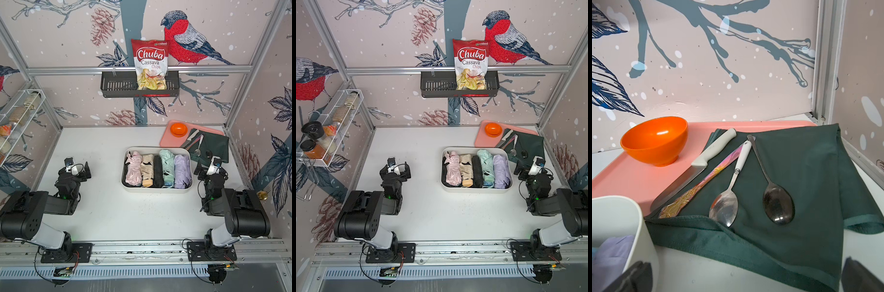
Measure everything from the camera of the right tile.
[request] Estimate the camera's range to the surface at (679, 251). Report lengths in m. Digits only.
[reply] 0.226
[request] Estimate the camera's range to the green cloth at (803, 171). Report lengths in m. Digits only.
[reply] 0.280
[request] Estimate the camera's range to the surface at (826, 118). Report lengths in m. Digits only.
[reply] 0.503
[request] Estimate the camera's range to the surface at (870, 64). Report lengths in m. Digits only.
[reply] 0.349
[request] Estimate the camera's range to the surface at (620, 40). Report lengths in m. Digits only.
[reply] 0.428
